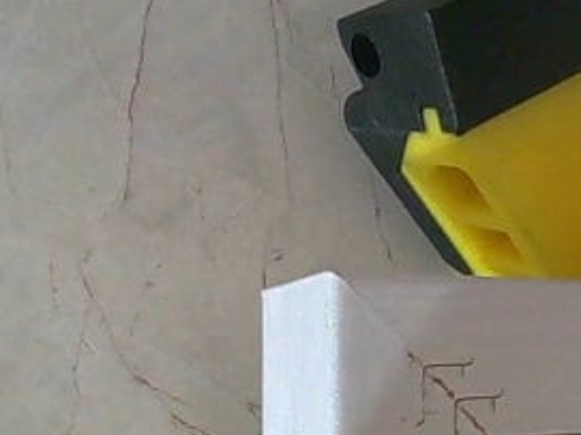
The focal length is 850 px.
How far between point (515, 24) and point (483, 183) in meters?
0.020

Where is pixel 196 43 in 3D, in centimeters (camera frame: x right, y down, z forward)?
(-1.5, -2.8, 14.4)

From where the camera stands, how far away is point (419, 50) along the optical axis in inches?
4.21

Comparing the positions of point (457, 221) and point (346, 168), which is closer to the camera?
point (457, 221)

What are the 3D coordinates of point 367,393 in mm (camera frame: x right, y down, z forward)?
(8, 19, 90)

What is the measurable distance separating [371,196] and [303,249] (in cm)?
1.6

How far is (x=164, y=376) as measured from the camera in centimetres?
13.2

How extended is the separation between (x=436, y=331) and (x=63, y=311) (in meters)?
0.063

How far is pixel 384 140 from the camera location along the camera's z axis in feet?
0.409

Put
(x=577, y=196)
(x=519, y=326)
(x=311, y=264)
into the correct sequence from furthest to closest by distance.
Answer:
(x=311, y=264) → (x=577, y=196) → (x=519, y=326)

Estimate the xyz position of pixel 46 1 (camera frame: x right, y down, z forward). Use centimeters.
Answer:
(-3.7, -3.3, 13.8)

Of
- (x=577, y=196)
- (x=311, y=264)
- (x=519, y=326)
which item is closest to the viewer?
(x=519, y=326)

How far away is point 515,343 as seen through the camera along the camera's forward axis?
0.095 meters

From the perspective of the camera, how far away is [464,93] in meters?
0.106

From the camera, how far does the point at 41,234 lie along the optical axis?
0.132 metres

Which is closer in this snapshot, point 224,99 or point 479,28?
point 479,28

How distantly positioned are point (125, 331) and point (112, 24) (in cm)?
4.9

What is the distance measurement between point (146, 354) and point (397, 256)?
0.046 metres

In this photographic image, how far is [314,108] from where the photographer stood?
0.147 meters

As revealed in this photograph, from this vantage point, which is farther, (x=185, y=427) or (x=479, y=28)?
(x=185, y=427)

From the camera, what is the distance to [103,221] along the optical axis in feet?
0.441

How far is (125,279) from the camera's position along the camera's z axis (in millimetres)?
134
